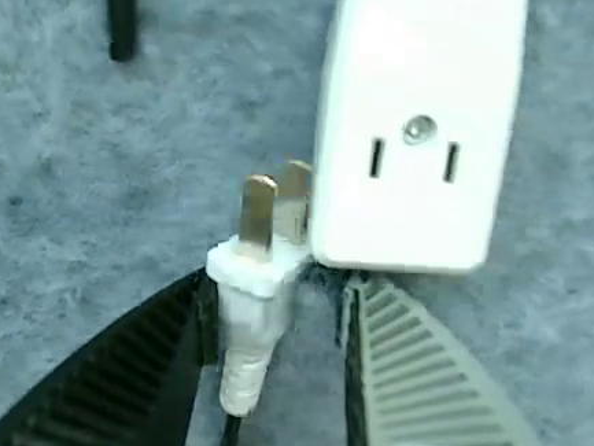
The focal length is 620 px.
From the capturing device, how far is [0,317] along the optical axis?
0.420 feet

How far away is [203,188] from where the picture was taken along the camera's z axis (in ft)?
0.40

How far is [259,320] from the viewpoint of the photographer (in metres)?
0.12

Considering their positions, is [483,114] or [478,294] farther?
[478,294]

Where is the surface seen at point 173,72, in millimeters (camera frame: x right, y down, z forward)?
(-23, -28, 113)

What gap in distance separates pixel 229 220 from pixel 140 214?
0.058 ft

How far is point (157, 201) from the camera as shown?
0.12 metres

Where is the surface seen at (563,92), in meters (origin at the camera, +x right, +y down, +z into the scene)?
(0.049, -0.024, 0.118)

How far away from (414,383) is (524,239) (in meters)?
0.05

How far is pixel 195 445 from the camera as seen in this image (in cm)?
14.0

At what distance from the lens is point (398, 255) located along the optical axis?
106mm

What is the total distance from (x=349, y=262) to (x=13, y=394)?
82mm

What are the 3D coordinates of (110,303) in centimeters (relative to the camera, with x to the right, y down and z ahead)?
(-3.9, 1.7, 12.8)

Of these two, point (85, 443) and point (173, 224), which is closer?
point (85, 443)

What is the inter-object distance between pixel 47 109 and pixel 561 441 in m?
0.13

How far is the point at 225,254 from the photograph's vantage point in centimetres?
11.6

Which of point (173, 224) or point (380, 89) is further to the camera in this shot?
point (173, 224)

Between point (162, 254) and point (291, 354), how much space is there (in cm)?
3.5

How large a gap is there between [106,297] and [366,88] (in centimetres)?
7.0

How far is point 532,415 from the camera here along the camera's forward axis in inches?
5.48

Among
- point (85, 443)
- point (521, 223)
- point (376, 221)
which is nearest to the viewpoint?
point (85, 443)

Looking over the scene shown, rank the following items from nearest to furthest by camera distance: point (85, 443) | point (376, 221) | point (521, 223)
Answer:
1. point (85, 443)
2. point (376, 221)
3. point (521, 223)

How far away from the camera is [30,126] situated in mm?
115
